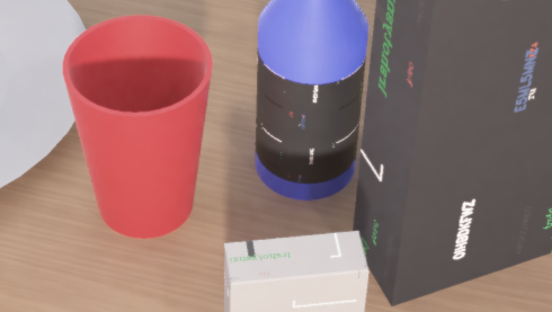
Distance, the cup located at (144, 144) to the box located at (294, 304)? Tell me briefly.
Roughly 4.8in in a straight line.
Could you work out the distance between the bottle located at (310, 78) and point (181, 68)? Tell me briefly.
Around 3.1in, point to point.
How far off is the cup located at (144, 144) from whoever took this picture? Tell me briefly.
29.8in, roughly.
